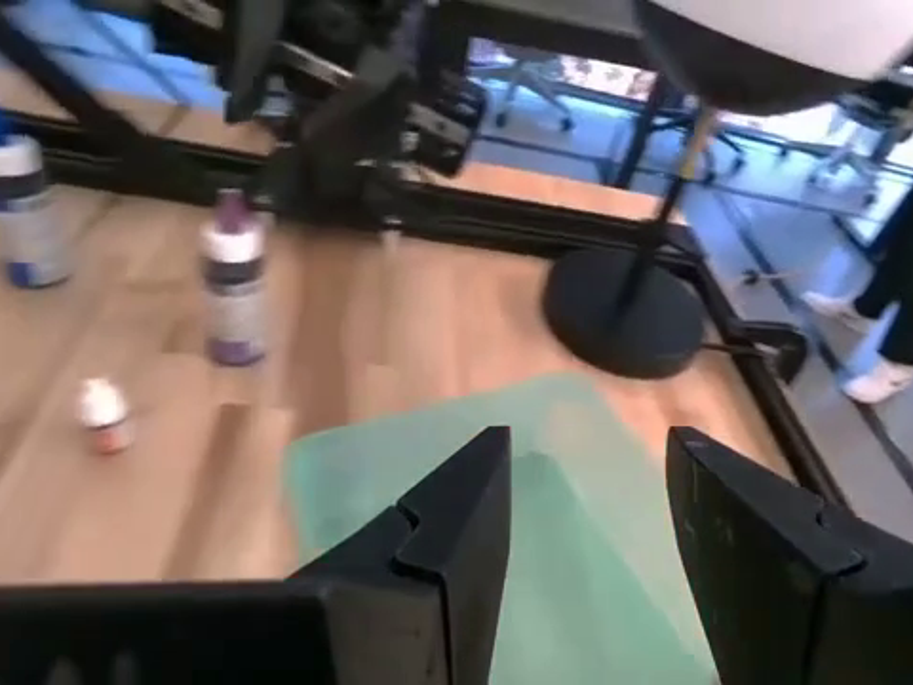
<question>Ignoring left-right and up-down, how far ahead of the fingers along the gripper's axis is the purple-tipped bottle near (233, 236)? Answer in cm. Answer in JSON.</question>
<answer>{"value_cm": 25.3}</answer>
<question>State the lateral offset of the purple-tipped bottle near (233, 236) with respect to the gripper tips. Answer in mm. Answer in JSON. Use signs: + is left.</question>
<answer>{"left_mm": 183}</answer>
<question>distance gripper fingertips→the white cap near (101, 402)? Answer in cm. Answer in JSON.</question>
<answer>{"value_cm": 31.2}</answer>
